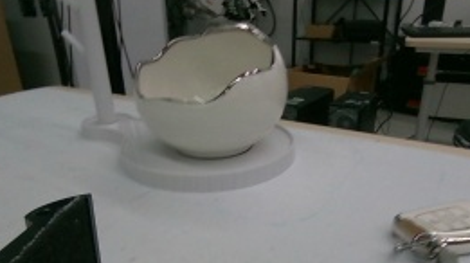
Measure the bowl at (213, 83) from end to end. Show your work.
True size ≈ 12.2 cm
Edge pixels: (141, 115), (285, 74)
Apparent size = √((285 - 141)² + (115 - 74)²) = 150 px
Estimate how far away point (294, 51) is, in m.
3.166
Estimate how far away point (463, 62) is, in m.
1.780
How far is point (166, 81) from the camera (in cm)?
36.6
